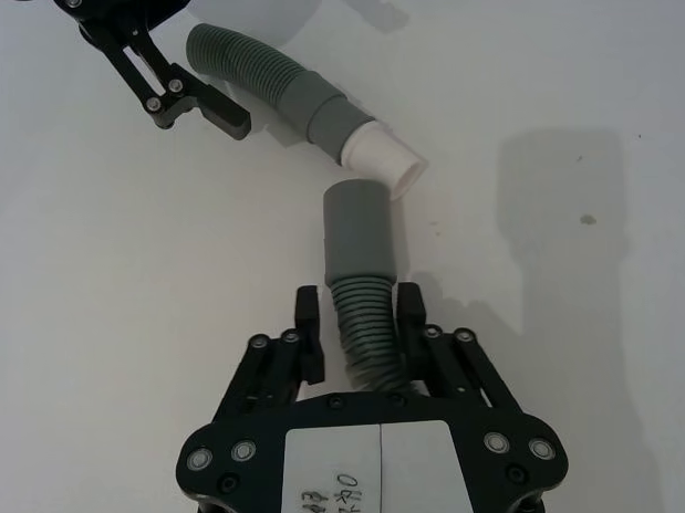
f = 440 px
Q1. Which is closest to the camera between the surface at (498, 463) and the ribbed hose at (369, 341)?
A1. The surface at (498, 463)

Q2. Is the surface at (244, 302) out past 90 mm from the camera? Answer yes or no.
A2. Yes

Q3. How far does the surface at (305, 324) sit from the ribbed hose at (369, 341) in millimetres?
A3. 23 mm

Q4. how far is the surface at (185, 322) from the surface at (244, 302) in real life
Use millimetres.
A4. 26 mm

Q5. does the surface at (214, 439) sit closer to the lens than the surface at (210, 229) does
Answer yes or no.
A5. Yes

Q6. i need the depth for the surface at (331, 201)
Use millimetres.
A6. 164 mm

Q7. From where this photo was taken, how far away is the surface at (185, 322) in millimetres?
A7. 176 mm

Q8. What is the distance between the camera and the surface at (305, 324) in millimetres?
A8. 154 mm

